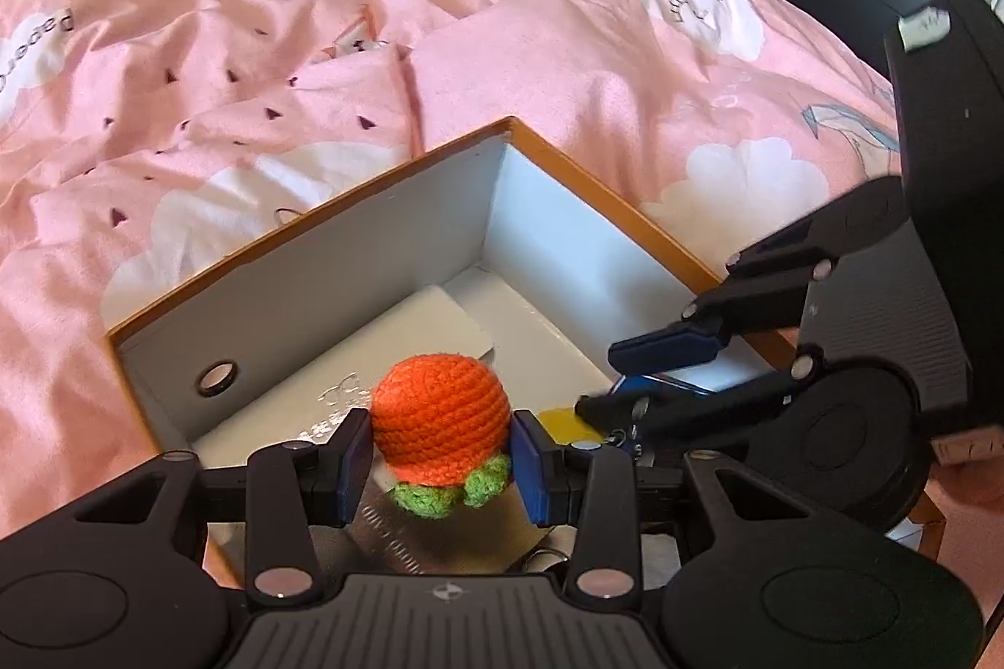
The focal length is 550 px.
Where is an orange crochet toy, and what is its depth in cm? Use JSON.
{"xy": [439, 416], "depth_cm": 14.2}
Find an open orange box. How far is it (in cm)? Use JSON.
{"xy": [314, 219], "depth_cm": 21.6}
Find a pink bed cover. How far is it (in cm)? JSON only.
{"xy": [150, 45], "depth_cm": 38.3}
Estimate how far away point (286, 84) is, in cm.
42.7
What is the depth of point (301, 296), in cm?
24.6
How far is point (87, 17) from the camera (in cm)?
38.8
